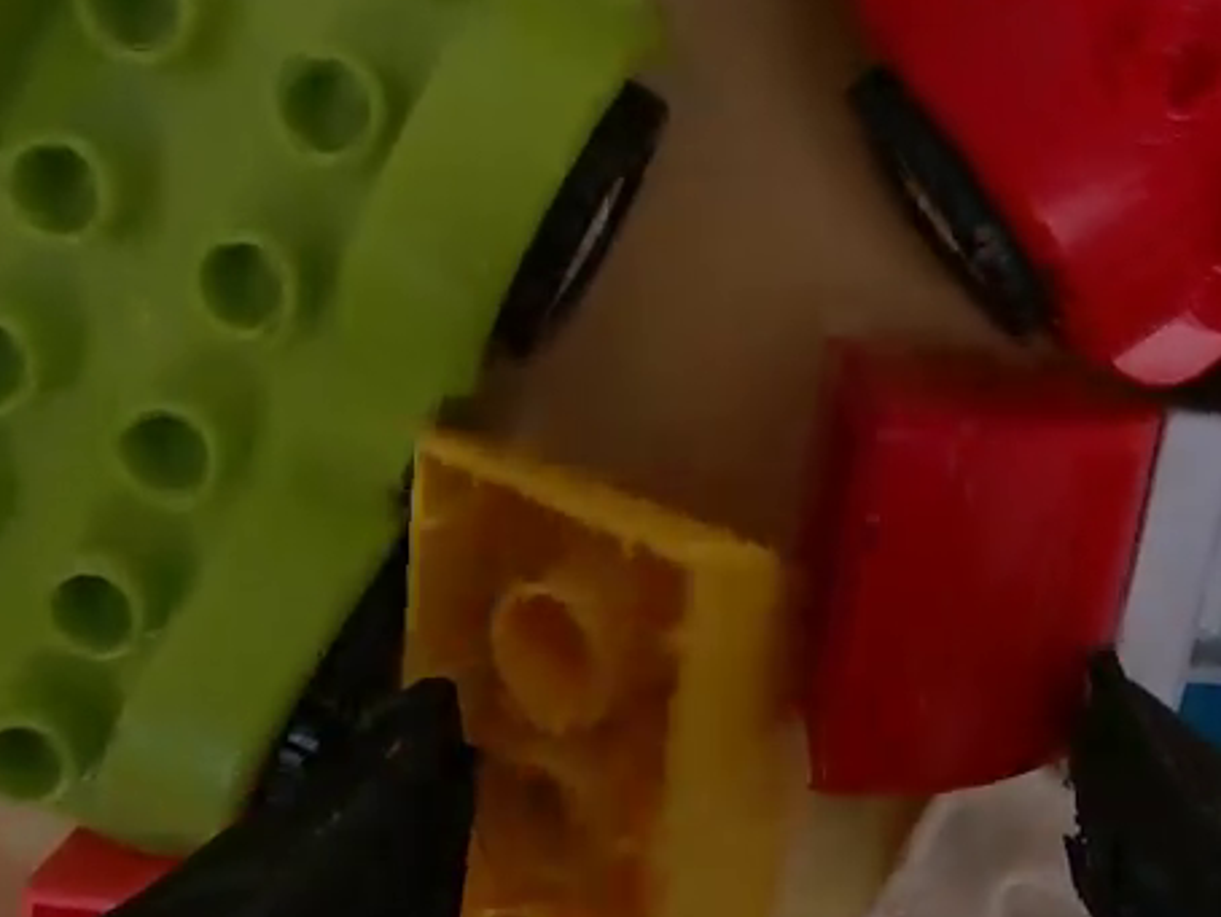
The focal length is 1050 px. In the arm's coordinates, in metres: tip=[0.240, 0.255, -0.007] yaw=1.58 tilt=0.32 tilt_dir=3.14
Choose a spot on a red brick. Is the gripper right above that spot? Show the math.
Red brick: pixel (980, 566)
Going straight down, the gripper lands at: (765, 740)
Gap right in the image: about 0.017 m
Gap up in the image: about 0.018 m
Image right, in the arm's axes = (cos(yaw), sin(yaw)) = (cos(1.58), sin(1.58)) = (-0.009, 1.000)
Image up, in the arm's axes = (-sin(yaw), cos(yaw)) = (-1.000, -0.009)
Move = gap right * image right + gap up * image up = 0.017 * (-0.009, 1.000) + 0.018 * (-1.000, -0.009) = (-0.018, 0.017) m
New position = tip + move = (0.240, 0.255) + (-0.018, 0.017) = (0.222, 0.272) m
Length of the move = sqrt((-0.018)^2 + 0.017^2) = 0.025 m
Lined up (within 0.02 m)? 0.025 >= 0.02, so no
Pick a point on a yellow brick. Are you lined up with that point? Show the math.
Yellow brick: pixel (555, 646)
Going straight down, the gripper lands at: (765, 740)
Gap right in the image: about -0.018 m
Gap up in the image: about 0.011 m
Image right, in the arm's axes = (cos(yaw), sin(yaw)) = (cos(1.58), sin(1.58)) = (-0.009, 1.000)
Image up, in the arm's axes = (-sin(yaw), cos(yaw)) = (-1.000, -0.009)
Move = gap right * image right + gap up * image up = -0.018 * (-0.009, 1.000) + 0.011 * (-1.000, -0.009) = (-0.011, -0.018) m
New position = tip + move = (0.240, 0.255) + (-0.011, -0.018) = (0.229, 0.237) m
Length of the move = sqrt((-0.011)^2 + (-0.018)^2) = 0.021 m
Lined up (within 0.02 m)? 0.021 >= 0.02, so no
